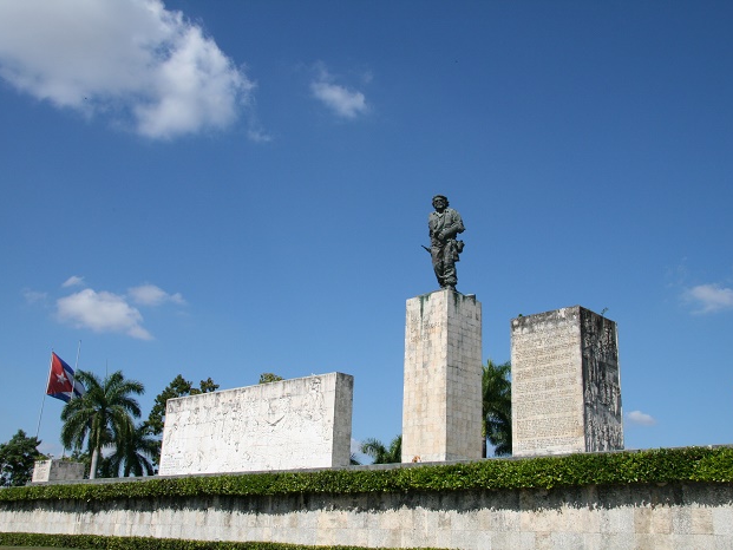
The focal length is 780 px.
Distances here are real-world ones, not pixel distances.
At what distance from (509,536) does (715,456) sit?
134 inches

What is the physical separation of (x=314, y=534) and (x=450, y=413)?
3.55m

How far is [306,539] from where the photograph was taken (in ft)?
48.2

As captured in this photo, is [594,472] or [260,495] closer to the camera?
[594,472]

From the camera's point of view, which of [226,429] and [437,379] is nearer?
[437,379]

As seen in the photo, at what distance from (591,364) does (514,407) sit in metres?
1.95

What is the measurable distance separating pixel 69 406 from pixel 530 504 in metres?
27.1

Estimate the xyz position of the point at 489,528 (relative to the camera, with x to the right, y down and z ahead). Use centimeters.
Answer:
(192, 395, 1208)

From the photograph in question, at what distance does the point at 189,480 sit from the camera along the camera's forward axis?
56.5ft

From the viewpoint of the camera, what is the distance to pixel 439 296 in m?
16.5

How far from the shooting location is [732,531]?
968cm

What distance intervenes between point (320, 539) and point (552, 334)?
6544 millimetres

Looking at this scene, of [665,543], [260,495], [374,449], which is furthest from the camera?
[374,449]

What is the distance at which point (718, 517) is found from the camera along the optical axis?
32.3 feet

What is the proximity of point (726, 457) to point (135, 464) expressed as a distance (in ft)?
103

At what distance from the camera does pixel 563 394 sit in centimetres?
1617

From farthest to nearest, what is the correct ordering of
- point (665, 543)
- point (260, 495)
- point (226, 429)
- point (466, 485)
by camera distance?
point (226, 429) → point (260, 495) → point (466, 485) → point (665, 543)

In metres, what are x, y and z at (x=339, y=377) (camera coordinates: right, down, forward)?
(-0.69, 2.60, 19.78)

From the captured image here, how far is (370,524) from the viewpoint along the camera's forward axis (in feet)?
45.0

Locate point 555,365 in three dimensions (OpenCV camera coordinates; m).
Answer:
(4.04, 1.93, 16.54)

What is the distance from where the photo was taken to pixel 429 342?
16398 millimetres

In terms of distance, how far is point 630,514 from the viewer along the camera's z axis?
34.8 ft

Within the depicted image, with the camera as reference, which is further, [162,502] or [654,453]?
[162,502]
